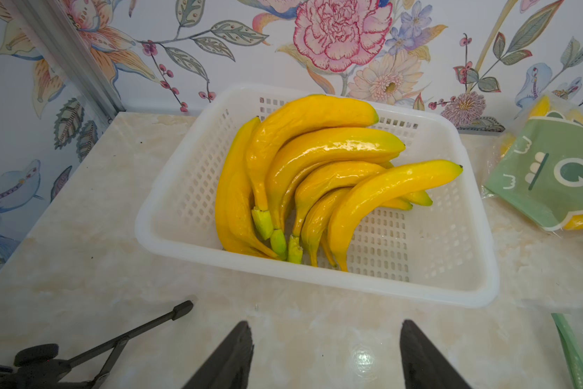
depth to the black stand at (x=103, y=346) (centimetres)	20
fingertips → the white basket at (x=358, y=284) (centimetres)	11
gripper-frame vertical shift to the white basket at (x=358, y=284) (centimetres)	6 down
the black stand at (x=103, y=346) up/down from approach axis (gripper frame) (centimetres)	11 down
